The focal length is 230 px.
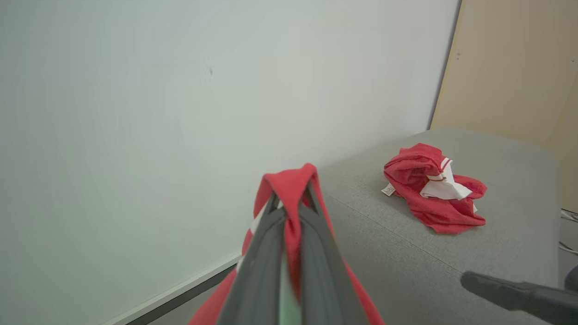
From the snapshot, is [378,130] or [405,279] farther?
[378,130]

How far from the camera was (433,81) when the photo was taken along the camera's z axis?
1.225 metres

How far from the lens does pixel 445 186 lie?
1.382ft

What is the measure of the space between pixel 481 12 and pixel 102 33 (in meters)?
1.328

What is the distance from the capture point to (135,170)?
0.427m

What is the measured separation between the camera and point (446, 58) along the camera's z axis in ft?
3.714

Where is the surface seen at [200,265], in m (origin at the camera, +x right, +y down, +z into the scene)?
(-0.240, 0.279, 0.593)

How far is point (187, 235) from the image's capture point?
1.775 feet

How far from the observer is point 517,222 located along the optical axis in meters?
0.422

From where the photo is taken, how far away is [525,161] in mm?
656

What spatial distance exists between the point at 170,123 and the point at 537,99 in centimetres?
134.0

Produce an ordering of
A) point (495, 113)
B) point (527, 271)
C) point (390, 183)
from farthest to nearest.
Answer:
1. point (495, 113)
2. point (390, 183)
3. point (527, 271)

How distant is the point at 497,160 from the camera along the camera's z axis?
65.9cm

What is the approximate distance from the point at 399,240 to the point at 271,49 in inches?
20.05

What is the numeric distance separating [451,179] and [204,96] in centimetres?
52.2

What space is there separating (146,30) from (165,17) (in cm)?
4.1

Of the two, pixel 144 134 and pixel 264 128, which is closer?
pixel 144 134

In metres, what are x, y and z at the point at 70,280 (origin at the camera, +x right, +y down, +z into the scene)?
(-0.416, 0.225, 0.395)

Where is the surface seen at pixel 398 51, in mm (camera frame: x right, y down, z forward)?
(440, -447, 914)

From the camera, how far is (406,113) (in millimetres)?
1142

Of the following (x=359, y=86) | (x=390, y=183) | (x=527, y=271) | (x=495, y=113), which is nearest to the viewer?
(x=527, y=271)

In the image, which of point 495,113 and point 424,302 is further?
point 495,113

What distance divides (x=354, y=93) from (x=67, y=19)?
75.1 cm
